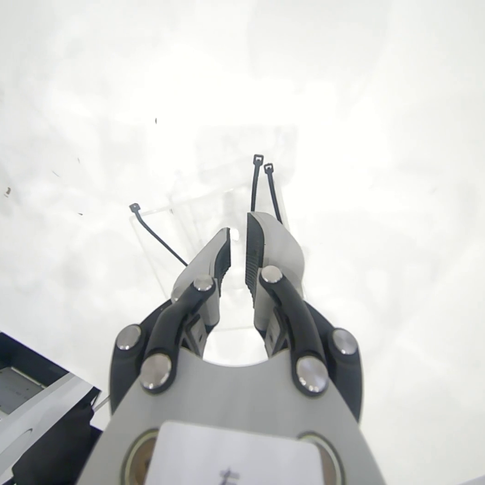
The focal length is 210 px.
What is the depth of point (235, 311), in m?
0.187
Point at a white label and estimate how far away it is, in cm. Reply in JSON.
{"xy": [190, 453], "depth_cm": 4.5}
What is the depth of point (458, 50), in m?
0.105
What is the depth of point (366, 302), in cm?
16.0
